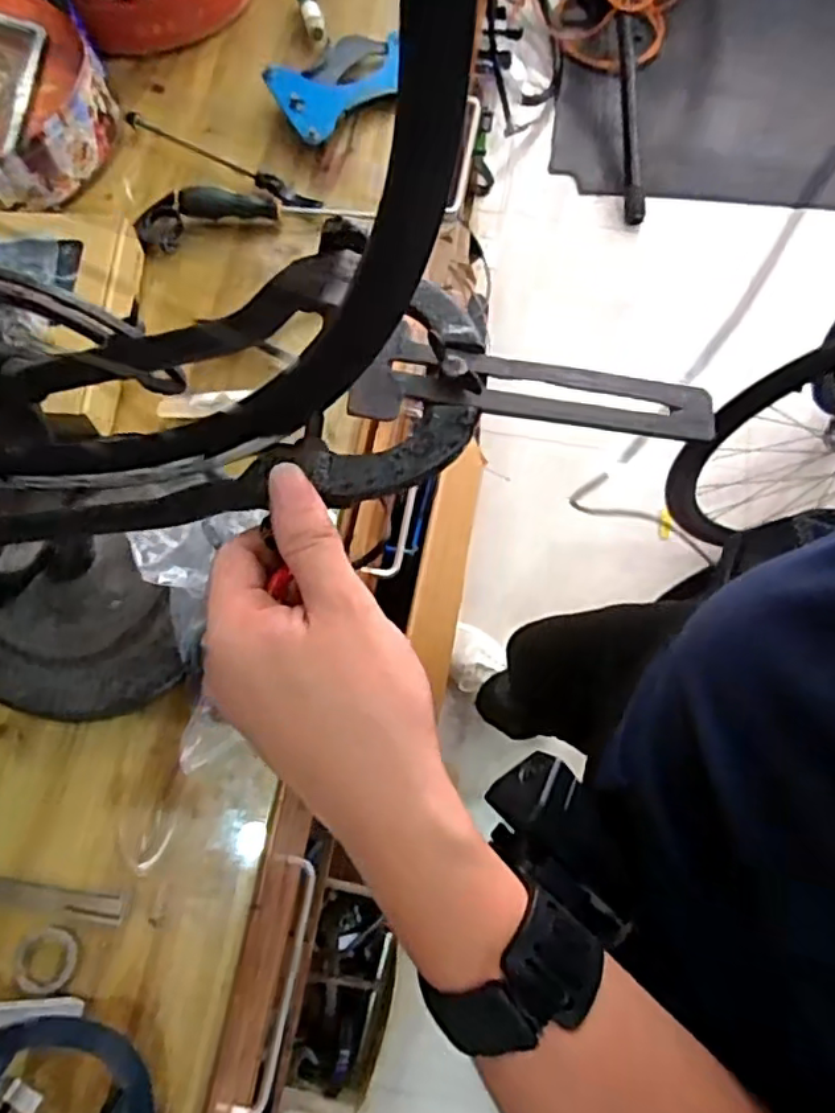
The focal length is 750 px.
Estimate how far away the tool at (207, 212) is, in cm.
77.2
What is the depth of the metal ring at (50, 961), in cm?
54.8
